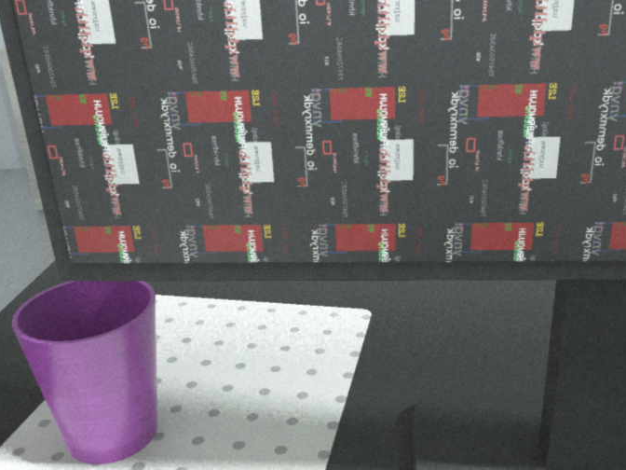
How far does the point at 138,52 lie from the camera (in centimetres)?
31.6

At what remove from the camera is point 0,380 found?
0.550 metres

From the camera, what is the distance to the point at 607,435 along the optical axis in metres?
0.391

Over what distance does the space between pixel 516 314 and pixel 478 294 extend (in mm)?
49

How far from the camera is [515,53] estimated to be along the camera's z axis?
29.8cm

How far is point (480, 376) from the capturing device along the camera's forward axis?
51.7cm

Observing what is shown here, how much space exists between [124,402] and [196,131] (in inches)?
7.95

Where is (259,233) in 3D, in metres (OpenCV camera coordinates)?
(-0.028, -0.001, 0.348)

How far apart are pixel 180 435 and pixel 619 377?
294 millimetres

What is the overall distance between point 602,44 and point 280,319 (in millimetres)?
393

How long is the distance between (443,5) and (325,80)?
0.208ft

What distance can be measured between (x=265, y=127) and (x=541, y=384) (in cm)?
31.5

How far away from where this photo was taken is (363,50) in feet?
1.000

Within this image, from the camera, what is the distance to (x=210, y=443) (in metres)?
0.465

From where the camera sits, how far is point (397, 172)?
0.327 metres

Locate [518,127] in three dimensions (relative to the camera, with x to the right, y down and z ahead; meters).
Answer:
(0.098, -0.051, 0.312)

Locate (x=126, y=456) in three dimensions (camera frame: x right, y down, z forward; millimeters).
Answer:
(-127, 151, 456)

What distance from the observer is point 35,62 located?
323 mm
